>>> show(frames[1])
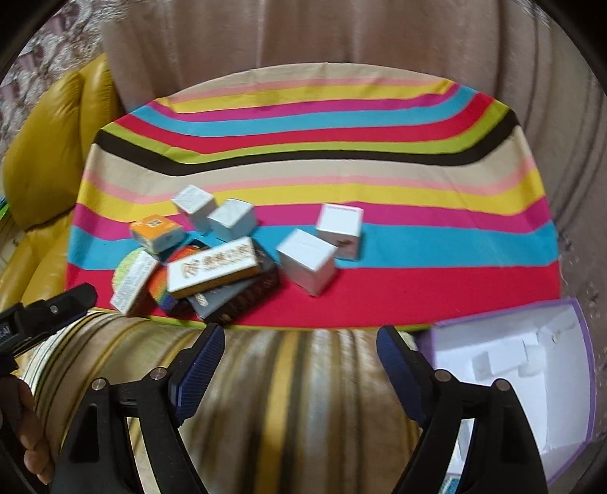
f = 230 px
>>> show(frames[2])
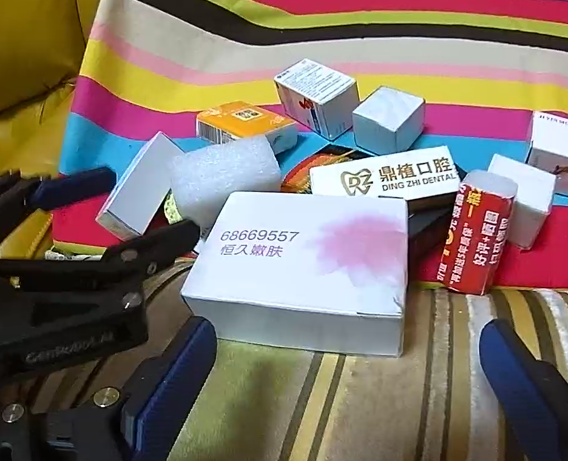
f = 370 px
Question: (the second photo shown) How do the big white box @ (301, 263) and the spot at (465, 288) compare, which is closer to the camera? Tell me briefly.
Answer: Looks like the big white box @ (301, 263).

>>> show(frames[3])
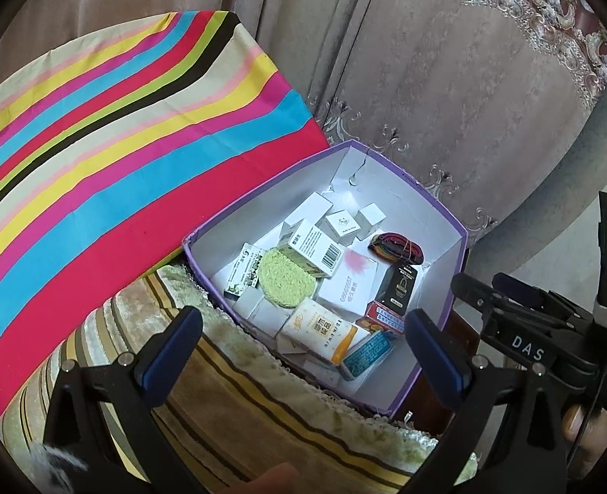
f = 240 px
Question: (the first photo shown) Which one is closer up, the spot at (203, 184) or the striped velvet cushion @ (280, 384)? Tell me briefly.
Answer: the striped velvet cushion @ (280, 384)

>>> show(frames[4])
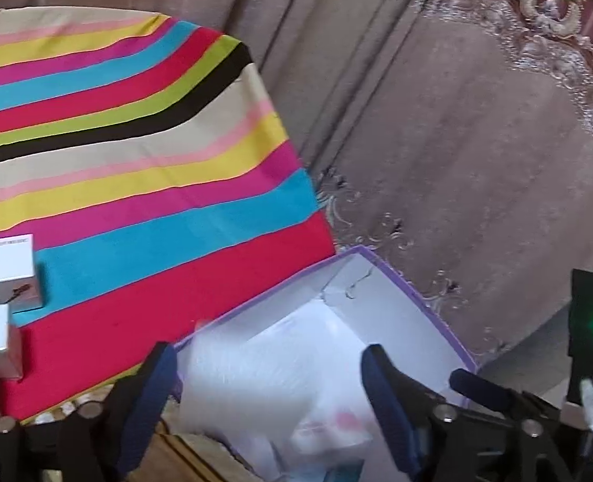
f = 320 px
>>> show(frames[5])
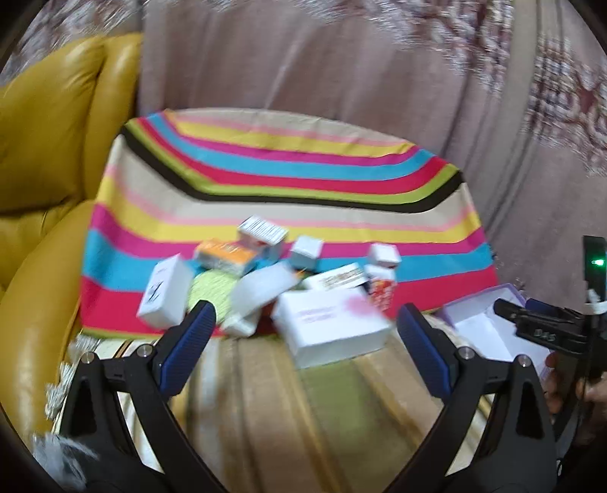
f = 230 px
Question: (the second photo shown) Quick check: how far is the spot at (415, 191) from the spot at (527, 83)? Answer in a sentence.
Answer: I'd say 22 cm.

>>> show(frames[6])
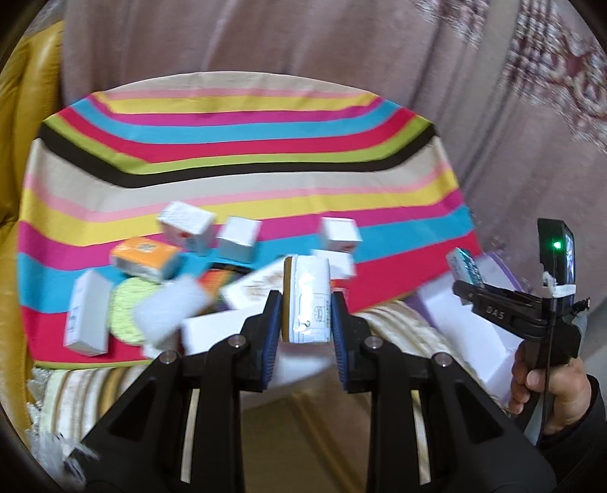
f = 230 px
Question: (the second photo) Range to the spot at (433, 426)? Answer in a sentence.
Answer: It's roughly 11 cm from the lens.

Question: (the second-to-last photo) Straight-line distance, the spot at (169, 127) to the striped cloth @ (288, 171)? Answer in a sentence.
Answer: I'd say 35 cm.

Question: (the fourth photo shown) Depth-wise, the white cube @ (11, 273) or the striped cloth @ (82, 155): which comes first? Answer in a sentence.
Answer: The white cube is in front.

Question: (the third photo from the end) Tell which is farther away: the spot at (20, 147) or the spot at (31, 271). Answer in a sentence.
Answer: The spot at (20, 147) is the farther one.

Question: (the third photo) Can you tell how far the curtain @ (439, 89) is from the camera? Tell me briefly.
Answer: 63 cm or so.

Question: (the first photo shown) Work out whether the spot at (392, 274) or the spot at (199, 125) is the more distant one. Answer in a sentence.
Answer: The spot at (199, 125) sits farther back.

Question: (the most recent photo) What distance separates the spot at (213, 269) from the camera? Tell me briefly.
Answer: Maybe 22 cm.

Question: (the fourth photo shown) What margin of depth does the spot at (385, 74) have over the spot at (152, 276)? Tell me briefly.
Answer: 60 cm more distance.

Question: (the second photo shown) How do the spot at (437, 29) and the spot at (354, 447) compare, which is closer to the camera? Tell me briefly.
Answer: the spot at (354, 447)

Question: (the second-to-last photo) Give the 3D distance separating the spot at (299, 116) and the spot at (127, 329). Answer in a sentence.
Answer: My estimate is 68 cm.

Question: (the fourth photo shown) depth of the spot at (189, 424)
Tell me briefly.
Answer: Around 17 cm.

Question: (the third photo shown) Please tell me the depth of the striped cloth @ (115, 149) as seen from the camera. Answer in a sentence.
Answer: Its depth is about 24 cm.

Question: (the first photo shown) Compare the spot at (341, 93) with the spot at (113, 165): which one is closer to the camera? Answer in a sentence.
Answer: It's the spot at (113, 165).

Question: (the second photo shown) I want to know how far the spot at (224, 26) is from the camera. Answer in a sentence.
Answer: That's 43 cm.

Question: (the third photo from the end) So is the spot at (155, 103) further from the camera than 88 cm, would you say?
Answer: no

